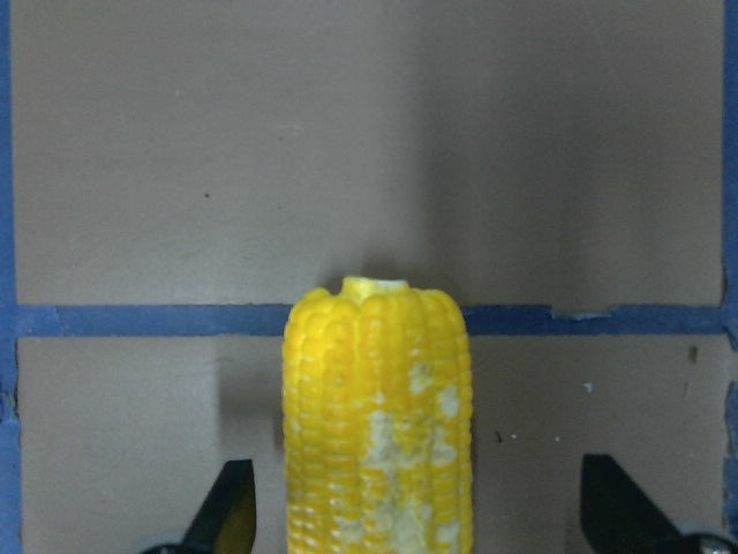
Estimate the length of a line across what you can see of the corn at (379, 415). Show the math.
True size ≈ 4.9 cm
Edges: (284, 416), (471, 415)
Apparent size = √((471 − 284)² + (416 − 415)²) = 187 px
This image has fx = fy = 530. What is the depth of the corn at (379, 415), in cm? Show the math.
Depth = focal length × true size ÷ apparent size = 530 × 4.9 ÷ 187 = 13.9 cm
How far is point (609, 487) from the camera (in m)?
0.127
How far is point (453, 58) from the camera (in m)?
0.166
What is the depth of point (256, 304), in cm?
16.7
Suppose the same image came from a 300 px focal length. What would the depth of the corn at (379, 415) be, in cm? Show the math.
Depth = focal length × true size ÷ apparent size = 300 × 4.9 ÷ 187 = 7.9 cm
